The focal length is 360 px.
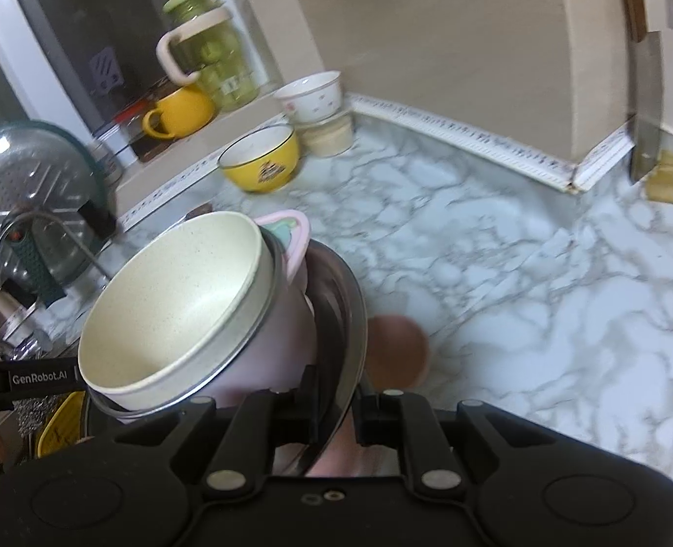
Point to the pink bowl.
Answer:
(279,343)

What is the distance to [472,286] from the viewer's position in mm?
322

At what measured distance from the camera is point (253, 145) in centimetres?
58.8

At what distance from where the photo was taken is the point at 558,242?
321mm

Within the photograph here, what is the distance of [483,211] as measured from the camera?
384 mm

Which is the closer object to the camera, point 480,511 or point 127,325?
point 480,511

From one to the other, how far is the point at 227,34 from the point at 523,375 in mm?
642

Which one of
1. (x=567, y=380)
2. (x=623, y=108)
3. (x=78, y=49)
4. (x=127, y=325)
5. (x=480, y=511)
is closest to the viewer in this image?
(x=480, y=511)

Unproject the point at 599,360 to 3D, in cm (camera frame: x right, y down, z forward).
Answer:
(20.8, 6.6, 22.9)

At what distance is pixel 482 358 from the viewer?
27.0 centimetres

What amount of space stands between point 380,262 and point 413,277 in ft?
0.144

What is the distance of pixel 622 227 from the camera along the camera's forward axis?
0.303 m

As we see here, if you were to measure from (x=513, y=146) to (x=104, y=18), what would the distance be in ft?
2.269

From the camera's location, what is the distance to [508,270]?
32.0cm

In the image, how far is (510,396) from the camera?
240mm

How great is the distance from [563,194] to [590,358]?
157 mm

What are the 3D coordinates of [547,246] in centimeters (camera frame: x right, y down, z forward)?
(21.0, -2.9, 32.3)
